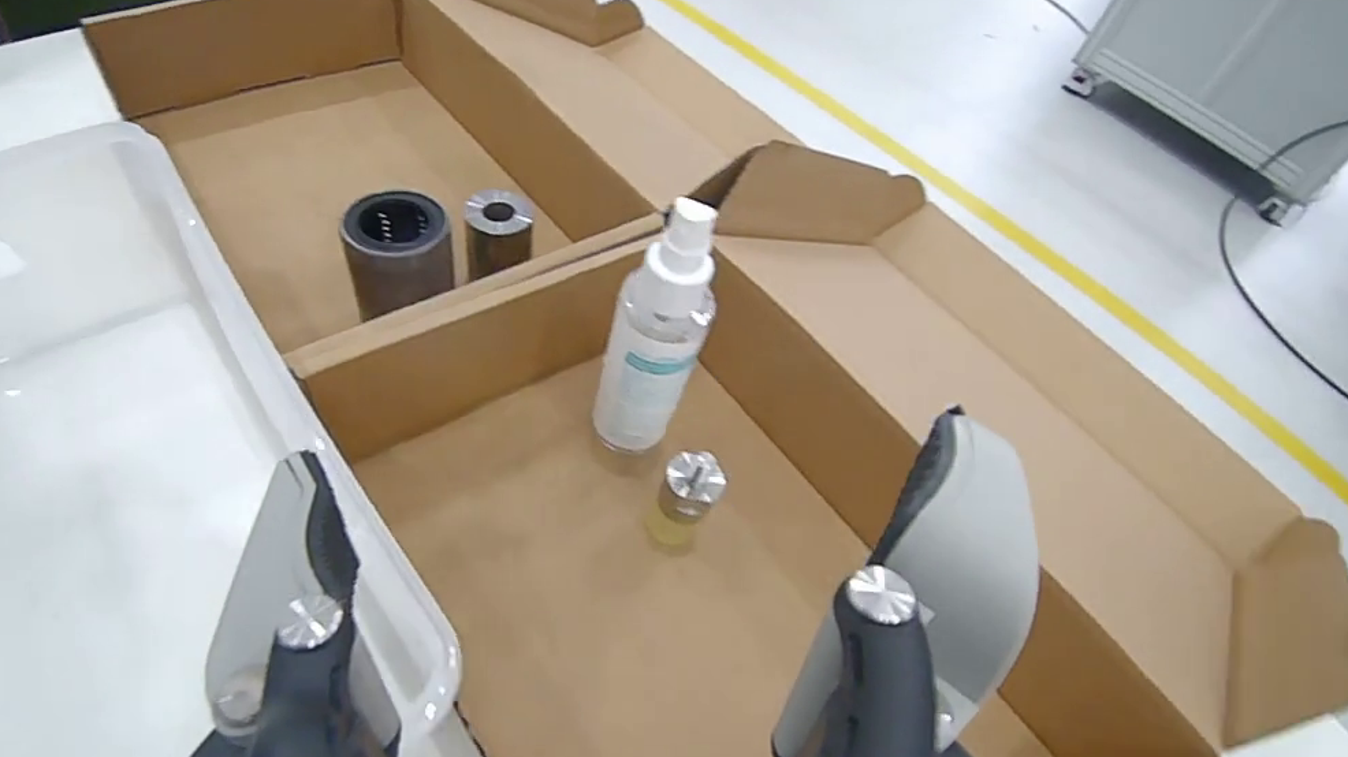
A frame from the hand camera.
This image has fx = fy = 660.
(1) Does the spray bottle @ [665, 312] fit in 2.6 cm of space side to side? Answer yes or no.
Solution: No
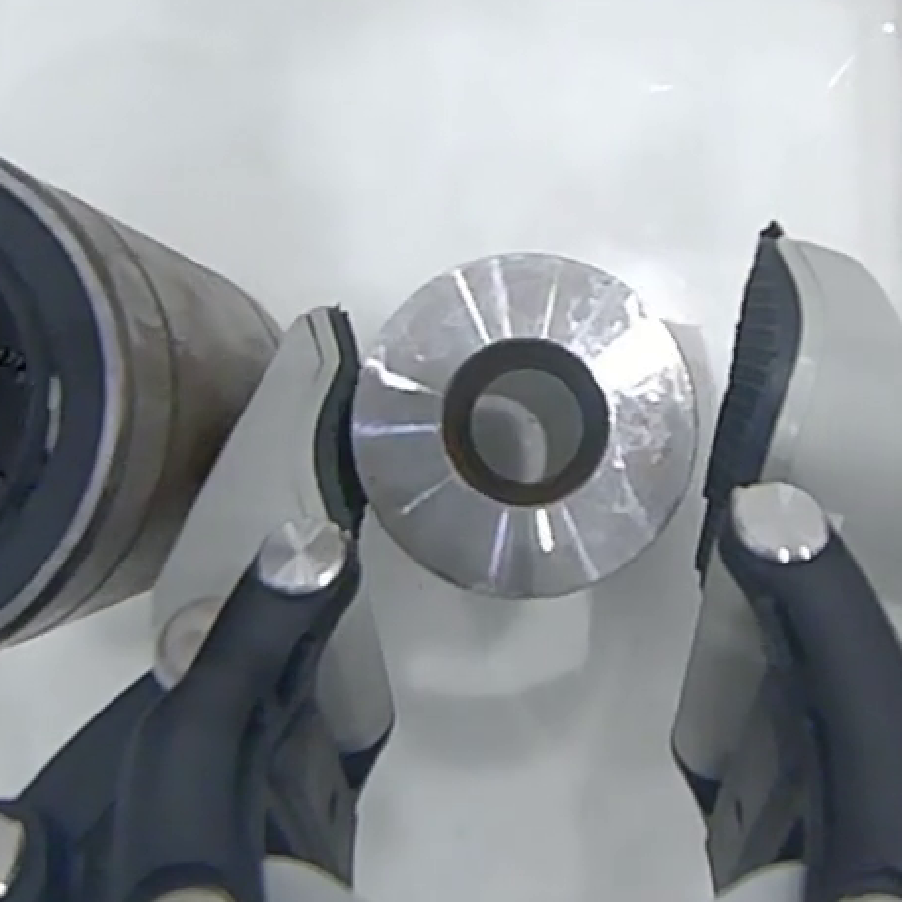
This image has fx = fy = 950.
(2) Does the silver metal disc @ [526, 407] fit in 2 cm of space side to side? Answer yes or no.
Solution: No
